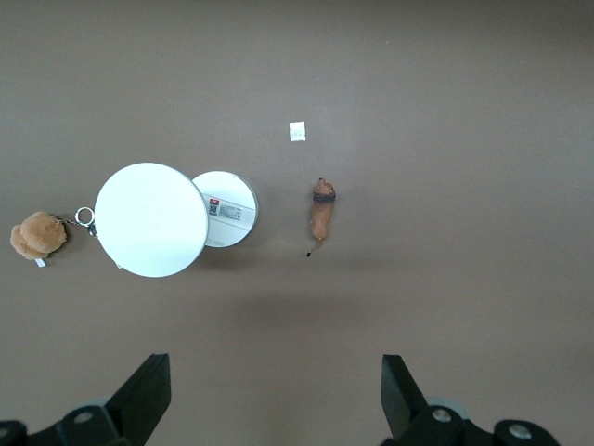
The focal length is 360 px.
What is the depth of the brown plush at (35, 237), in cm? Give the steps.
True span ≈ 7.8 cm
Opposite edges: (16, 251), (59, 221)
Span in pixels = √((59 − 16)² + (251 − 221)²) = 52 px
Depth = focal length × true span ÷ span in pixels = 360 × 7.8 ÷ 52 = 54.0 cm
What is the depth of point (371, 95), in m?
0.563
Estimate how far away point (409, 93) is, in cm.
56.2
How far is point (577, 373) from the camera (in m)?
0.623
